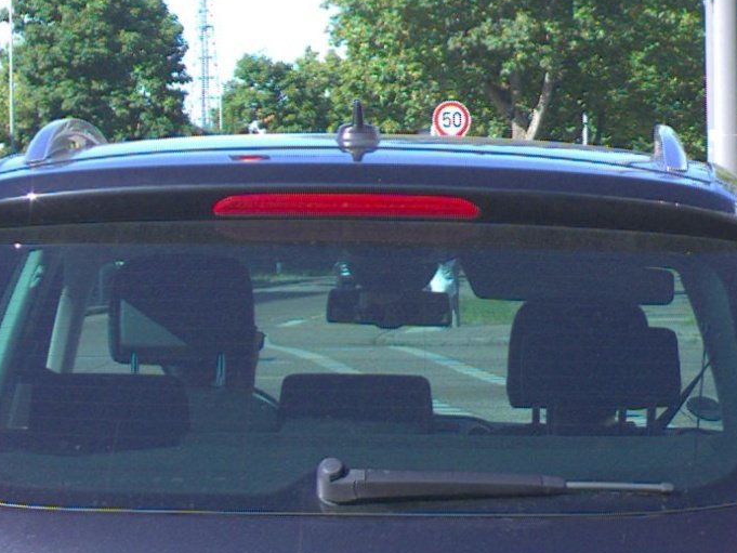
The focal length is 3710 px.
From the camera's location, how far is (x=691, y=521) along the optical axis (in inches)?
189

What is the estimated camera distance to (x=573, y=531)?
4714 millimetres

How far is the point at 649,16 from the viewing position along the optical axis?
67594 mm

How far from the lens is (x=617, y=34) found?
69813 millimetres

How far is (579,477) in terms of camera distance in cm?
481

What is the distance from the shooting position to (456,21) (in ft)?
224

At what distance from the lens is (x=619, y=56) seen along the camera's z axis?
69.7 meters

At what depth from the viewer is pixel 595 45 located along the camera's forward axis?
6906 cm
